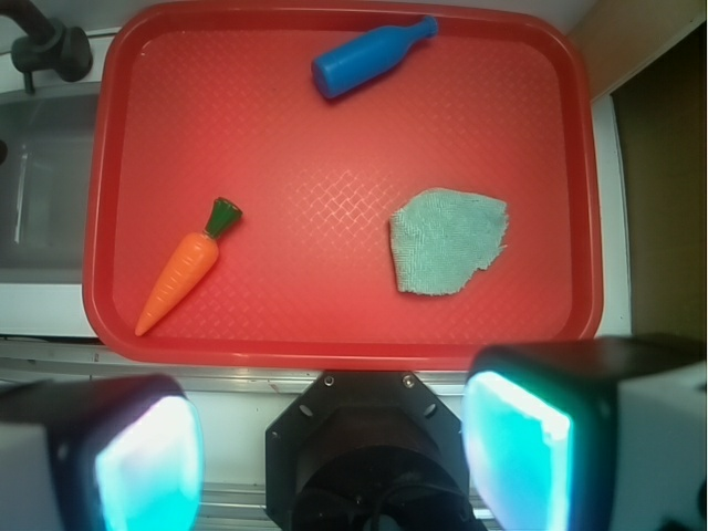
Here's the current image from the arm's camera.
what's the real distance pixel (133, 315) to the carrot near (181, 274)
Answer in centimetres. Return JSON. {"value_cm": 5.9}
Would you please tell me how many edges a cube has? A cube has twelve edges.
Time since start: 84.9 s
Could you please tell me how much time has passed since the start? 84.9 s
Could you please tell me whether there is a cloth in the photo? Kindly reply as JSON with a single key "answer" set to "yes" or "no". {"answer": "yes"}
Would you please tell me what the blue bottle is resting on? The blue bottle is resting on the red tray.
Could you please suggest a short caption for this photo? Gripper above a tray of assorted items
In this image, is the carrot near (181, 274) over 70 centimeters away from the camera? Return JSON. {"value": false}
